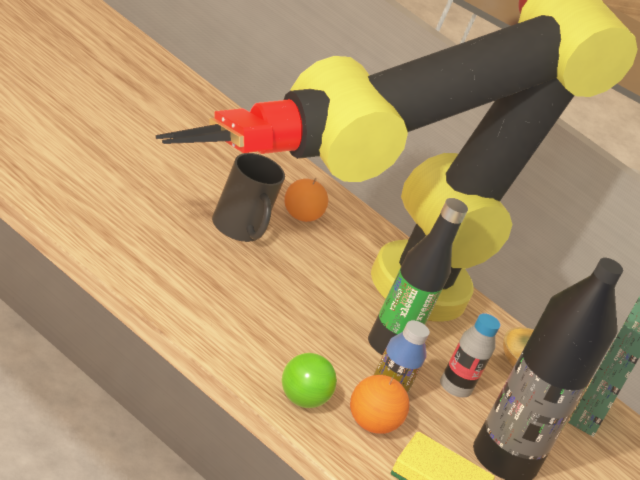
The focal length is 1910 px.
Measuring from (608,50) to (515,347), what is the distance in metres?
0.44

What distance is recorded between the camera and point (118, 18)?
291.6 cm

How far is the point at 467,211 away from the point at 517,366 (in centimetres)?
25.5

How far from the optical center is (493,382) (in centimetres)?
249.8

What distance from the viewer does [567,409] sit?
7.505 ft

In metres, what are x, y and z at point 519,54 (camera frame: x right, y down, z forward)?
(0.245, -0.228, 2.345)

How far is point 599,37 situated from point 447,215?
28.7cm

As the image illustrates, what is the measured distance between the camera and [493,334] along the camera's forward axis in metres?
2.40

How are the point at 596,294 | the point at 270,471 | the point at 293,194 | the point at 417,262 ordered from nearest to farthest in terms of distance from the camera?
the point at 596,294 < the point at 417,262 < the point at 293,194 < the point at 270,471

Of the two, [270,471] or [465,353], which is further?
[270,471]

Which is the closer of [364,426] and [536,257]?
[364,426]

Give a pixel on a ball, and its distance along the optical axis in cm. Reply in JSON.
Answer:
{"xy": [309, 380], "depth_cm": 227.3}

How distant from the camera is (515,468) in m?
2.33

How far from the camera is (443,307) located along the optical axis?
2.54m

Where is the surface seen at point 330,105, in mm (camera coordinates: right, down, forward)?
(12, -160, 2266)

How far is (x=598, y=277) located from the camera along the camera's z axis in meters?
2.21

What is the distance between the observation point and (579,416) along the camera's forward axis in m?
2.47

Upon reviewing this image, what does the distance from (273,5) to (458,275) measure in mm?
720
